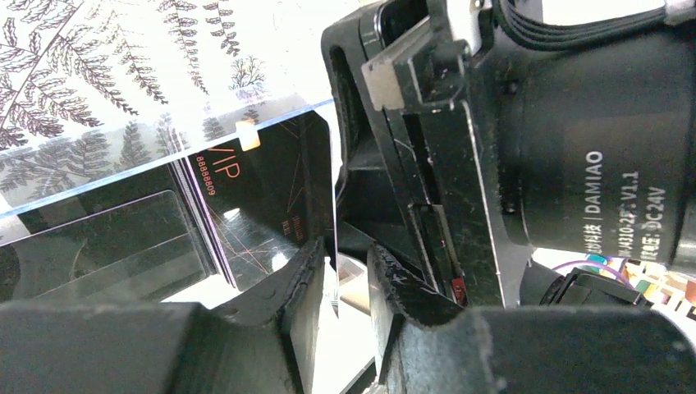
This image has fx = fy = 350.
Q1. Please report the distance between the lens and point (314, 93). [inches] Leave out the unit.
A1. 7.7

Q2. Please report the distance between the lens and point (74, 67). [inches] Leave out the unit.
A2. 5.1

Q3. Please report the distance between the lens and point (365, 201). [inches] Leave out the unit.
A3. 5.2

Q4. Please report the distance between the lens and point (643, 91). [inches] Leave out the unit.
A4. 2.5

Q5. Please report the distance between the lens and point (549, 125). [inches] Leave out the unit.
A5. 2.9

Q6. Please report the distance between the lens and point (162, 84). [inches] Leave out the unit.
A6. 5.8

